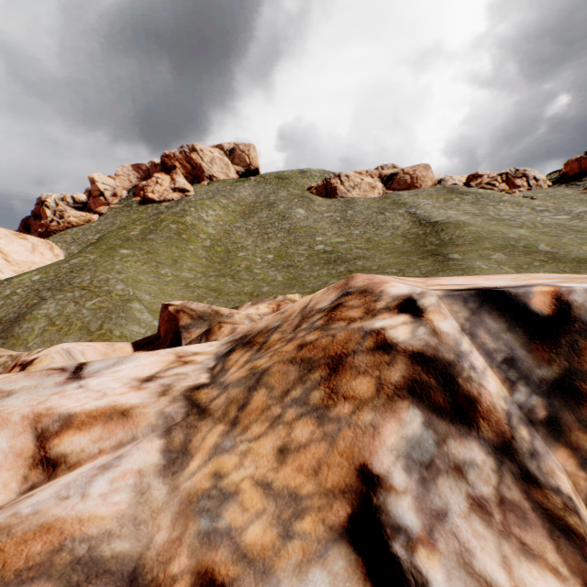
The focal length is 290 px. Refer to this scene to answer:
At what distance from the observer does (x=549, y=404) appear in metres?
2.76

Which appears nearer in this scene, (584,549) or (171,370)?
(584,549)

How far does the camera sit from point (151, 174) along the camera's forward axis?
75188 millimetres

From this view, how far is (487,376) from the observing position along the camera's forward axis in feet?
9.41

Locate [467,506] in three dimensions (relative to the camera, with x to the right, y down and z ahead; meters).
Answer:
(1.19, 1.46, 2.01)

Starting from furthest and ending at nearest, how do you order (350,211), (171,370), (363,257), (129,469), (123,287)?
1. (350,211)
2. (363,257)
3. (123,287)
4. (171,370)
5. (129,469)

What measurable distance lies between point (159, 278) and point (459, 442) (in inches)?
1012

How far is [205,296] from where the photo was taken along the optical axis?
77.3 ft

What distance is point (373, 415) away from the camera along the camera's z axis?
239 cm

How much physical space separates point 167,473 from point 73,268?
28.8 metres

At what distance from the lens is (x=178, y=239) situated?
34375 mm

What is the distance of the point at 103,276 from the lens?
73.8 ft

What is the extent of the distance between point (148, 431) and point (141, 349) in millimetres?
13060

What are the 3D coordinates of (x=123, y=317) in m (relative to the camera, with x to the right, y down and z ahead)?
(-10.50, 1.50, 18.11)

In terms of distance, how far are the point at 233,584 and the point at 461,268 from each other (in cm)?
2202

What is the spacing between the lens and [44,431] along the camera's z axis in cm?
321

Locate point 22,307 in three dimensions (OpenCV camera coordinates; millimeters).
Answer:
(-18252, 957, 19766)

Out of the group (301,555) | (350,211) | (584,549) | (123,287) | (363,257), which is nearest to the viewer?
(301,555)

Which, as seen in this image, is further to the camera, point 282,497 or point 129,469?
point 129,469

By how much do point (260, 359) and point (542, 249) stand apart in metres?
25.1

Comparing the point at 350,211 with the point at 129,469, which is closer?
the point at 129,469

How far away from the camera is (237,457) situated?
8.69ft

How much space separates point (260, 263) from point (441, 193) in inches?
1327
